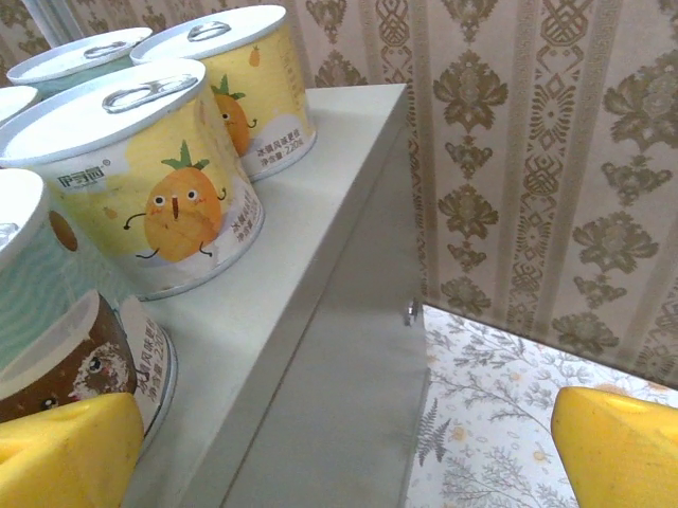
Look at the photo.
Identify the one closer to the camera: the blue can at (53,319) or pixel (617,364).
the blue can at (53,319)
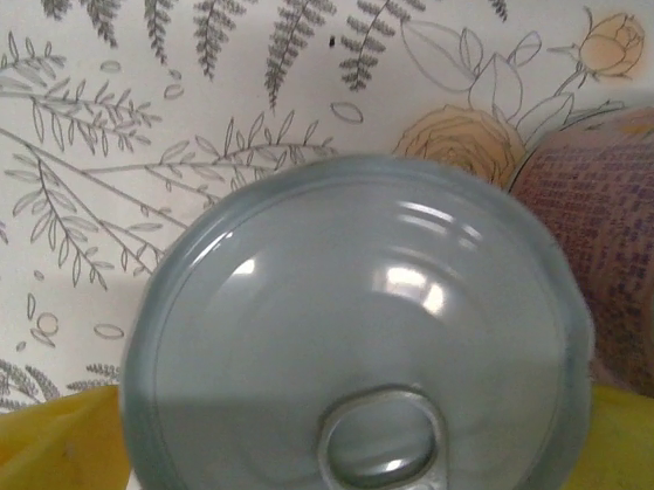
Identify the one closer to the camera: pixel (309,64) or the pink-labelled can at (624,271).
the pink-labelled can at (624,271)
